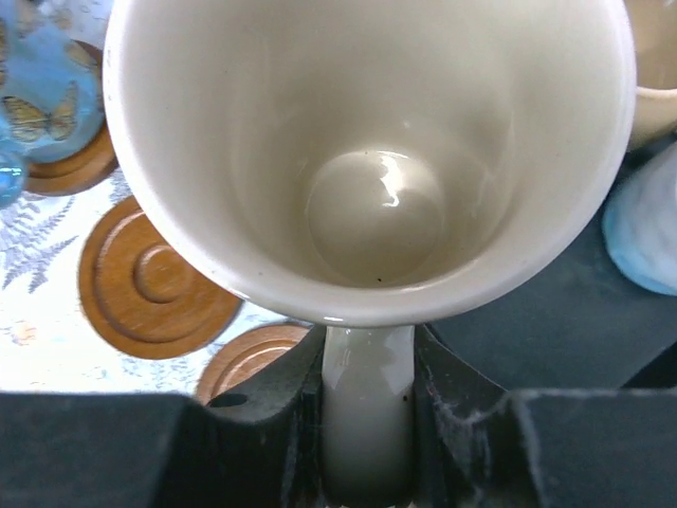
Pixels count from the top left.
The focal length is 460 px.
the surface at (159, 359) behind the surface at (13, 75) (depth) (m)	0.045
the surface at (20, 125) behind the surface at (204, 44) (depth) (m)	0.169
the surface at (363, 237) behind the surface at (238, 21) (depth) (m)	0.053
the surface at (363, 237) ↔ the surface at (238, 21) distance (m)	0.077
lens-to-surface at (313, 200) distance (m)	0.162
